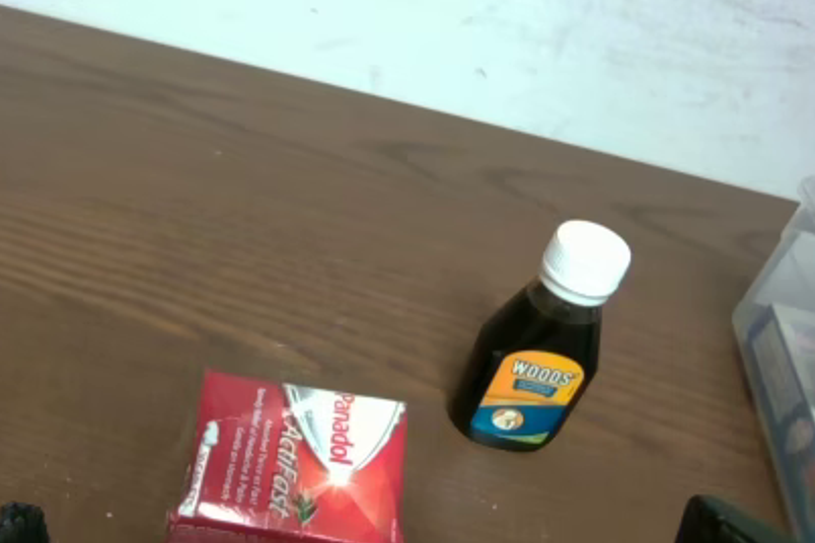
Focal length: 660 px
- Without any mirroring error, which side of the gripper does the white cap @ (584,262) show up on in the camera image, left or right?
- right
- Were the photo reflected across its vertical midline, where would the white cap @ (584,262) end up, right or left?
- left
